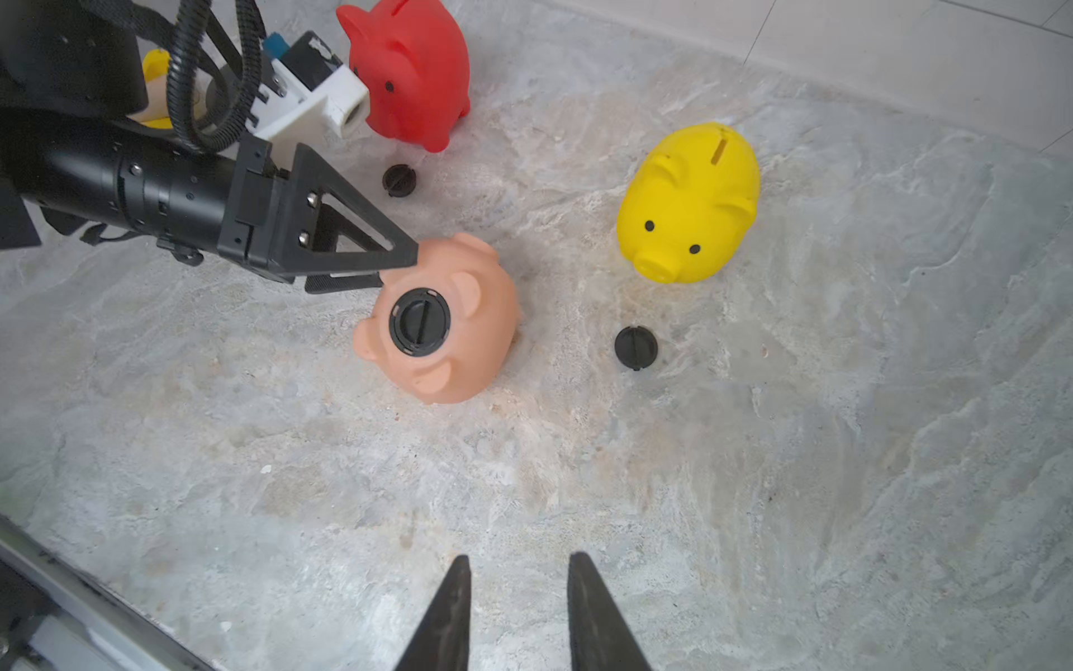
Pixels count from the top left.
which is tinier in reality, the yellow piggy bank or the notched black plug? The notched black plug.
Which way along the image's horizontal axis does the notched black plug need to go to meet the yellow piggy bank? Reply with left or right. Right.
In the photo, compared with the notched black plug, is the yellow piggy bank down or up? Up.
